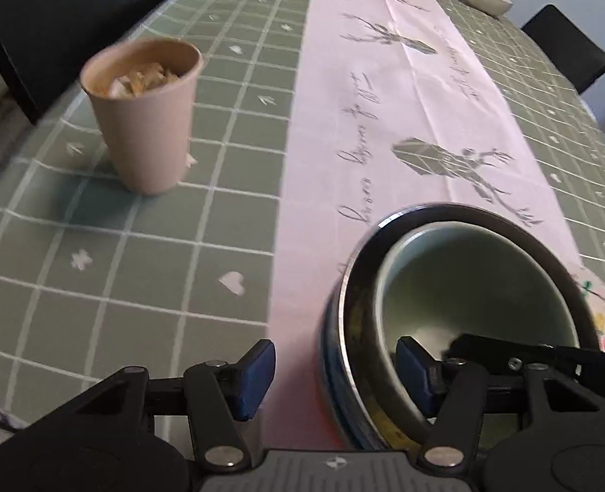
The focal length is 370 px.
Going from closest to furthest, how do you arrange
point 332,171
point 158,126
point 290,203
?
point 158,126 → point 290,203 → point 332,171

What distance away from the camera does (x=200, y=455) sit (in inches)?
2.39

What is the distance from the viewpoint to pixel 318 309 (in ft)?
0.725

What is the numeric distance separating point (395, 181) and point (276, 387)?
18.9cm

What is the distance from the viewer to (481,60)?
1.746 feet

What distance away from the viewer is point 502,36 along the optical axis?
67.9cm

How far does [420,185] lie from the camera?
11.87 inches

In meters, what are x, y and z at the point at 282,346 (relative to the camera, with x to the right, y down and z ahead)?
(-0.011, 0.055, 0.203)

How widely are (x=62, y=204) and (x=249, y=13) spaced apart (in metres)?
0.375

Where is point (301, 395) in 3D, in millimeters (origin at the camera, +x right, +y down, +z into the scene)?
(-1, 79, 189)

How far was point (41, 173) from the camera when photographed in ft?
0.763

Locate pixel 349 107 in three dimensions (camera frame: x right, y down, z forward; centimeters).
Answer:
(4.4, -13.5, 34.6)

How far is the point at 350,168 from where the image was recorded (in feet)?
0.967

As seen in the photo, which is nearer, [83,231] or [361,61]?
[83,231]

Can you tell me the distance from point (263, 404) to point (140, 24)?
451mm

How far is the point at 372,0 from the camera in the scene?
1.930 ft

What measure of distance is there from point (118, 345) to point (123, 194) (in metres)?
0.108

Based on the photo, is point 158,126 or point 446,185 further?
point 446,185

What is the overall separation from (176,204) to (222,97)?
13.2 cm

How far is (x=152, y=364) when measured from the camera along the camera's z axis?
182 mm

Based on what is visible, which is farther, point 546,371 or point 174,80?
point 174,80

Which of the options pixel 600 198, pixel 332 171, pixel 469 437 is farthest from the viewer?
pixel 600 198

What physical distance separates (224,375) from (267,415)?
9.6 cm
